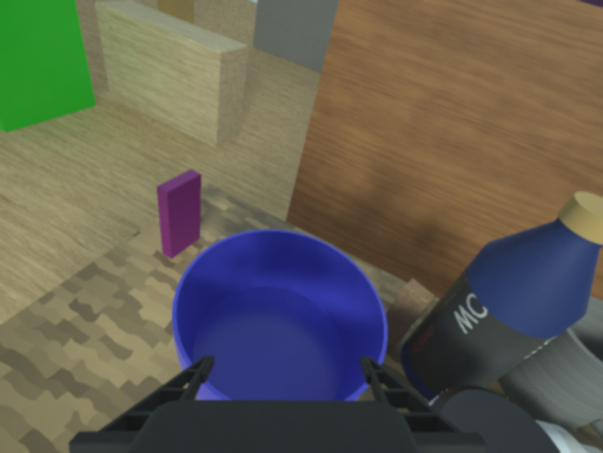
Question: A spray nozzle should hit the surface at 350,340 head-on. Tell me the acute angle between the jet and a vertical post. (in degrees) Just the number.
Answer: 73

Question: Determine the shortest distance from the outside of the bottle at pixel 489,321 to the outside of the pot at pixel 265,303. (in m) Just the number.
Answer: 0.044

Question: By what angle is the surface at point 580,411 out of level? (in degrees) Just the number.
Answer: 89

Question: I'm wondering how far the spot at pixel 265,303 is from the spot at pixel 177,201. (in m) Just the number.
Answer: 0.122

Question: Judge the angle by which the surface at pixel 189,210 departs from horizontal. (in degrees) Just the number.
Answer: 90

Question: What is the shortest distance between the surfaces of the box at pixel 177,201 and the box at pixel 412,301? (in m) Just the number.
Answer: 0.203

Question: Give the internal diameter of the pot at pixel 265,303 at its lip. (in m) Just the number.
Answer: 0.146

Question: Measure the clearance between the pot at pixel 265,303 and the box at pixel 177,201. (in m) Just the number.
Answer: 0.059

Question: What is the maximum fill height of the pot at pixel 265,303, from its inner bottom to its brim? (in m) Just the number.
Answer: 0.065

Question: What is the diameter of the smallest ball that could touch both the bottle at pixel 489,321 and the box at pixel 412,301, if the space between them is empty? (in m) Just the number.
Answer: 0.004

